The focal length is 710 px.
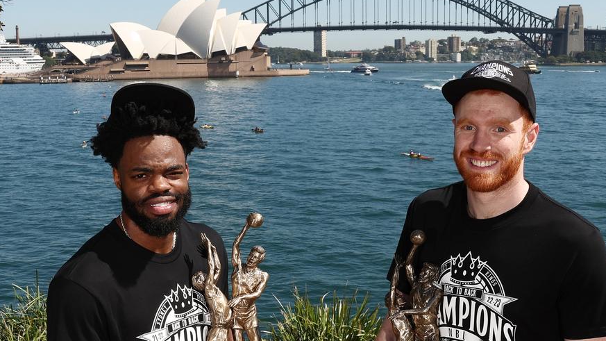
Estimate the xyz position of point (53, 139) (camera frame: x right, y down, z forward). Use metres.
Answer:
(-15.49, -1.93, 45.58)

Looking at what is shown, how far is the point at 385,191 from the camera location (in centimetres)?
2664

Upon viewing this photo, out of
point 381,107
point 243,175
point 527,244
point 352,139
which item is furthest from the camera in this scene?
point 381,107

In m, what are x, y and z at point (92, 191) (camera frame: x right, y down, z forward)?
(-8.24, 0.82, 28.69)

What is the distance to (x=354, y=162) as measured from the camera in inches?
1334

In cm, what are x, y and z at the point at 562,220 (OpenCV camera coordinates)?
(76, 15, 204)

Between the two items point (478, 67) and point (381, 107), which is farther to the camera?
point (381, 107)

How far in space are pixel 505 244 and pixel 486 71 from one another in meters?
0.53

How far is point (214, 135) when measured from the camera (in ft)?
144

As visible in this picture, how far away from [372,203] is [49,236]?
10.3 metres

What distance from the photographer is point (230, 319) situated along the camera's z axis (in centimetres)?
233

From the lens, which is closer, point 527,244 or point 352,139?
point 527,244

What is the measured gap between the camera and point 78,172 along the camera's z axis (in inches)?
1310

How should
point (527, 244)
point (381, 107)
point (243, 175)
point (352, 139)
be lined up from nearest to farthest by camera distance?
point (527, 244) < point (243, 175) < point (352, 139) < point (381, 107)

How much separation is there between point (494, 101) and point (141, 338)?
1.29m

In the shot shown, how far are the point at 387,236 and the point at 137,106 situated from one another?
59.6 feet

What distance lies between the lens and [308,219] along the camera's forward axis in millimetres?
22628

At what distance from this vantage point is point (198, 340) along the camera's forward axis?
7.59ft

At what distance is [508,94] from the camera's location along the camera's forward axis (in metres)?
2.13

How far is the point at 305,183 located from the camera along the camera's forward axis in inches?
1130

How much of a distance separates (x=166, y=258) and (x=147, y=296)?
0.15 metres

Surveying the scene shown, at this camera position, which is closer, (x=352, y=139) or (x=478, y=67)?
(x=478, y=67)

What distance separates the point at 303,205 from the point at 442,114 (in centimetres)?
3257
